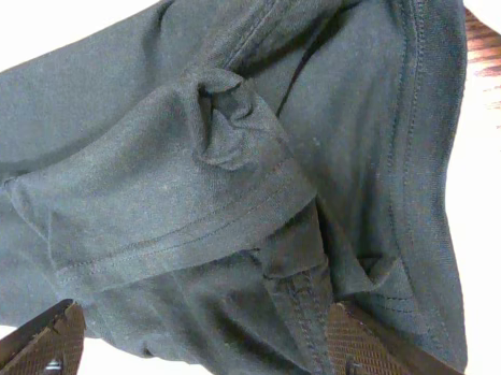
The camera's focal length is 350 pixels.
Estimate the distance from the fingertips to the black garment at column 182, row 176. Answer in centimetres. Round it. 10 centimetres
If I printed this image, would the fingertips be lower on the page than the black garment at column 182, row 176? yes
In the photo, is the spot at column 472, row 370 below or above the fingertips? below
